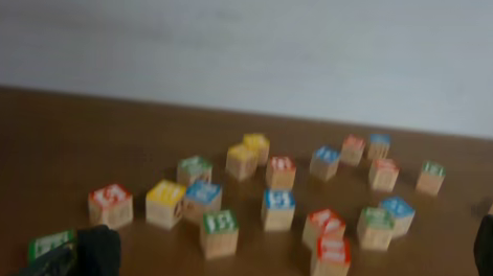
> What forward advance puts the fingertips level with the yellow block near x=166, y=193?
Approximately 8.5 inches.
> Find the left/right offset of the yellow block near x=166, y=193 relative to the tips of the gripper.
5.0 inches left to line up with the yellow block near x=166, y=193.
